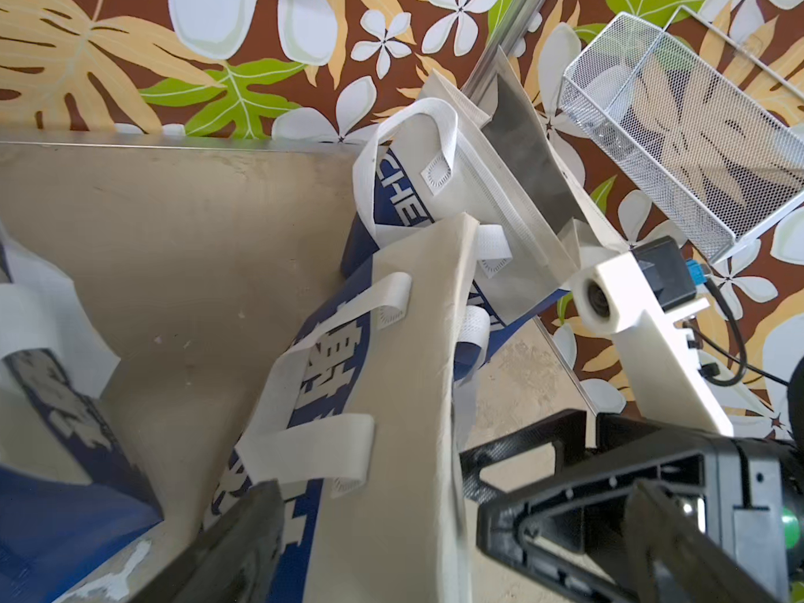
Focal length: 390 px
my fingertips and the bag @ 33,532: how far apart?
It's 23.9 cm.
